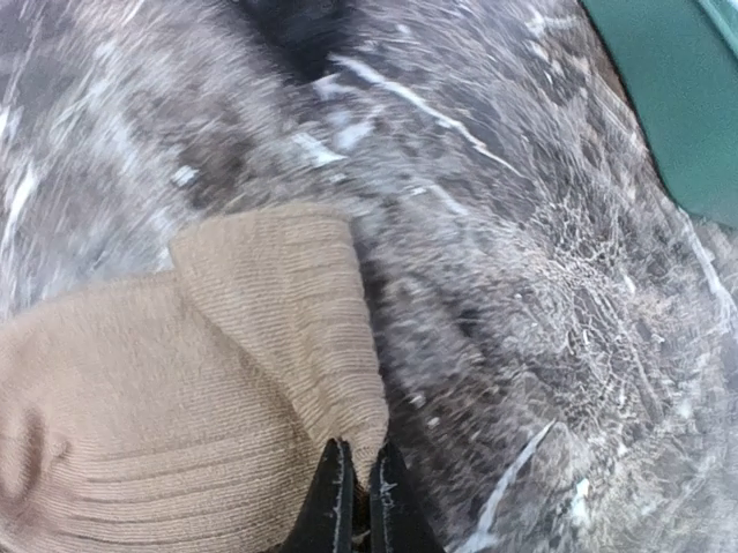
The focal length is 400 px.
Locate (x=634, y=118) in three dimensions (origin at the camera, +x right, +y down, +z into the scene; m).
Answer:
(0.164, -0.097, 0.193)

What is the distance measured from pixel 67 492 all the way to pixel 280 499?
0.058m

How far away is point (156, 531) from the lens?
7.3cm

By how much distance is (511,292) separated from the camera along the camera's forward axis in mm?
133

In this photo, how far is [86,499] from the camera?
0.232ft

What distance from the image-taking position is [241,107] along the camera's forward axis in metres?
0.131

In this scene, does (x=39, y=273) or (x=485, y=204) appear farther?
(x=485, y=204)

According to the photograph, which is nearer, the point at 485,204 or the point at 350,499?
the point at 350,499

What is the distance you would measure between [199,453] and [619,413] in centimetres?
14.9

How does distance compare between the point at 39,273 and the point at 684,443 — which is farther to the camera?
the point at 684,443

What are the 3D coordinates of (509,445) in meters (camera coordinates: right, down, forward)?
(0.047, 0.055, 0.117)

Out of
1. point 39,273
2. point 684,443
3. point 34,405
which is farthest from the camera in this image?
point 684,443

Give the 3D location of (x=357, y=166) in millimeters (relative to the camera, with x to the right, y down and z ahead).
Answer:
(-4, -38, 134)

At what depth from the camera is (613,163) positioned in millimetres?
172

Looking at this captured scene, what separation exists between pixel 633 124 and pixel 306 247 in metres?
0.214

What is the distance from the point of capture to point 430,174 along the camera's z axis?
0.140m

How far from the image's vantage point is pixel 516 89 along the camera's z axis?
0.554ft

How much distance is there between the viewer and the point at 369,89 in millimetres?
146

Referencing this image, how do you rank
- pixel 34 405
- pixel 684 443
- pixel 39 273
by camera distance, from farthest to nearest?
pixel 684 443 > pixel 39 273 > pixel 34 405

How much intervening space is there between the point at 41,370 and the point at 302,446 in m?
0.074

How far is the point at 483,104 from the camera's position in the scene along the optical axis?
159 mm

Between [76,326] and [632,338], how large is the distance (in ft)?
0.652
